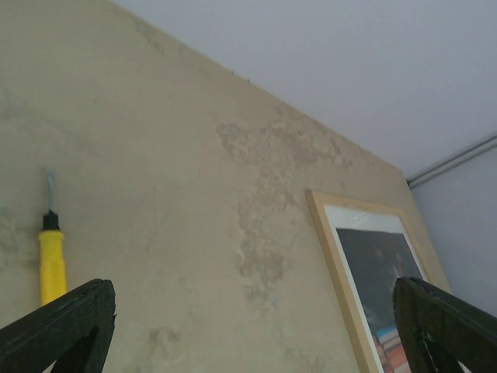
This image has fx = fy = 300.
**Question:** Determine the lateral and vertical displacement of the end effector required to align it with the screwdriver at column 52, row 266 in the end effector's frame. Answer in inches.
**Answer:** left 6.5 inches and down 3.7 inches

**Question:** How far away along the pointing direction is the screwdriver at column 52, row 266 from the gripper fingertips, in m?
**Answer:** approx. 0.123 meters

